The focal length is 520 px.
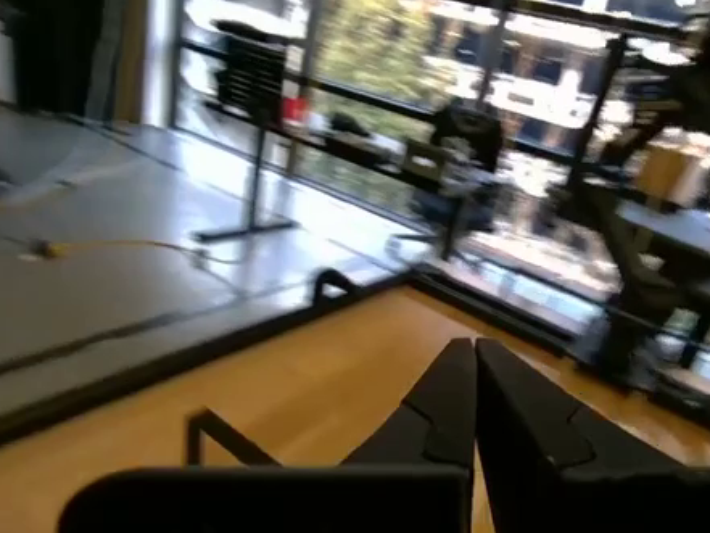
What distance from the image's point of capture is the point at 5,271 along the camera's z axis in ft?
7.646

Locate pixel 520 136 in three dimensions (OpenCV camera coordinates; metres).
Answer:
(1.006, -0.789, 3.068)

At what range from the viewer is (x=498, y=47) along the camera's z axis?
10.015 feet

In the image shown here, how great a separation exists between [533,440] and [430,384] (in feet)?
0.072

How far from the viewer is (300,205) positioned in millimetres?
3814

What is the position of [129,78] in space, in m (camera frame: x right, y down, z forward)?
(-1.663, -1.404, 4.117)

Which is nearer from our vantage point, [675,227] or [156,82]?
[675,227]

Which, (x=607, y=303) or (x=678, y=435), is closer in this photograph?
(x=678, y=435)

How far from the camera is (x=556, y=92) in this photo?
2.914m

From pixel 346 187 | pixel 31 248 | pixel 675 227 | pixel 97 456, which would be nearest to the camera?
pixel 97 456

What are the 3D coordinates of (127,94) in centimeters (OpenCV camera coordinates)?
(-169.0, -129.5, 415.4)

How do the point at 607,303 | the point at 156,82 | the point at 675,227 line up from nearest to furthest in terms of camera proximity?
1. the point at 607,303
2. the point at 675,227
3. the point at 156,82

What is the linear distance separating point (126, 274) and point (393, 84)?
2.043 metres

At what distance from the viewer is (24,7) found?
3.636 metres

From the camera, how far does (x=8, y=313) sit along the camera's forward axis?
2.070 m

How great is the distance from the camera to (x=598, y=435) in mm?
62

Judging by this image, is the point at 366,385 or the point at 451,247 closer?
the point at 366,385

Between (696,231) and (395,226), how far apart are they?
2559 mm

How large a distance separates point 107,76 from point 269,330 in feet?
13.223

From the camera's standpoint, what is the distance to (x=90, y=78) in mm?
3986

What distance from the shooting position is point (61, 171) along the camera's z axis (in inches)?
135.68

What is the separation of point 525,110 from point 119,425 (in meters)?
3.016

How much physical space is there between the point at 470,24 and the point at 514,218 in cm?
120.7
